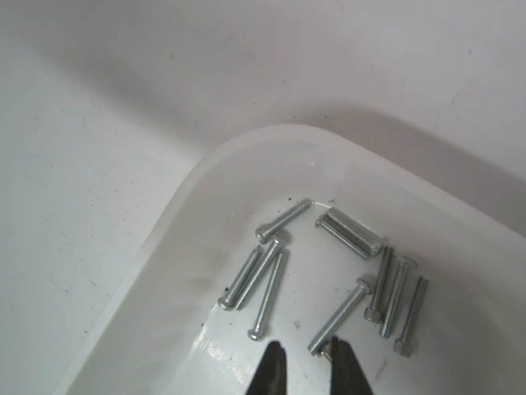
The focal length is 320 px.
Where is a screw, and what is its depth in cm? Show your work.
Pixel: (362, 288)
Edge pixels: (309, 351), (366, 282)
Span in the image = √((366 − 309)² + (351 − 282)²) = 89 px
Real span ≈ 4.3 cm
Distance from the camera = focal length × real span / span in the image = 320 × 4.3 / 89 = 15.5 cm
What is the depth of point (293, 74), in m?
0.201
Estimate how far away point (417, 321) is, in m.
0.154
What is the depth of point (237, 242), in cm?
17.3
